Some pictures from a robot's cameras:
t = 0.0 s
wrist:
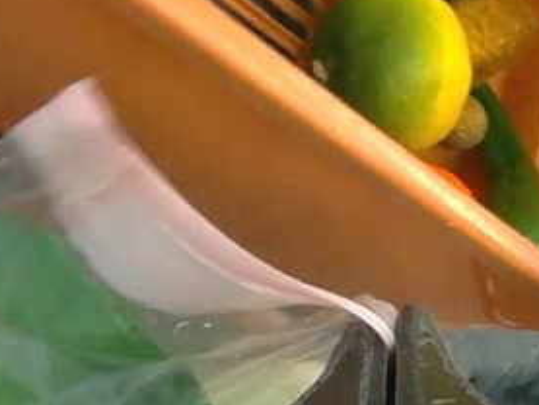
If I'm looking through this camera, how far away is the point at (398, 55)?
33.2 cm.

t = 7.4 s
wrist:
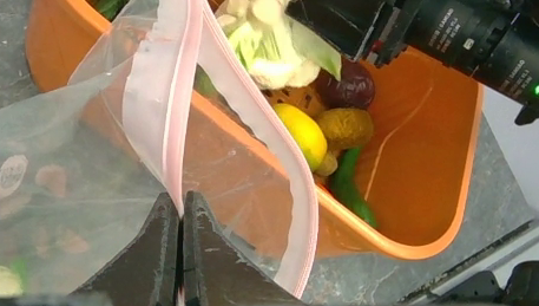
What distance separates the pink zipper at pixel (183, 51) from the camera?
14.8 cm.

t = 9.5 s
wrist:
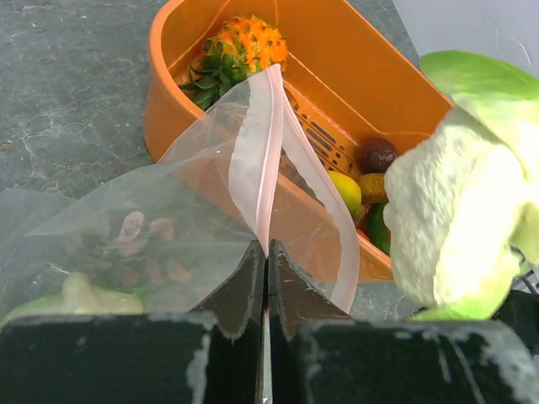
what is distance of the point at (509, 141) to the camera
13.9 cm.

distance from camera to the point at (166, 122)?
33.6 cm.

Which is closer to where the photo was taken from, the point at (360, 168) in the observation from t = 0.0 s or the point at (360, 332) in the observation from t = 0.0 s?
The point at (360, 332) in the observation from t = 0.0 s.

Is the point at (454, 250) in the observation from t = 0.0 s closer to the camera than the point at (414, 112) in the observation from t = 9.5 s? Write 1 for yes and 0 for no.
1

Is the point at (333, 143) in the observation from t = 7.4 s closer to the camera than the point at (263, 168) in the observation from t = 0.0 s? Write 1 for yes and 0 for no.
0

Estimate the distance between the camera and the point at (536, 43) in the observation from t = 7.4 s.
36.1 cm.

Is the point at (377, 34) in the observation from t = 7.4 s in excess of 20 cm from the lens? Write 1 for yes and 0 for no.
1

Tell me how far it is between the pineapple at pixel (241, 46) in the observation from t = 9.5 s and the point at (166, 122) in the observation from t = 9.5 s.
13.9 cm.

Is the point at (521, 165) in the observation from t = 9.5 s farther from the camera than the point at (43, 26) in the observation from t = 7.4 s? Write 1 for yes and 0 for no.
0

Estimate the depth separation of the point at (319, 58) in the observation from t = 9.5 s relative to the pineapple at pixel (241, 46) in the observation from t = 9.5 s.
9.7 cm.

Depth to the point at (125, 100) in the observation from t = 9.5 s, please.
44.1 cm.

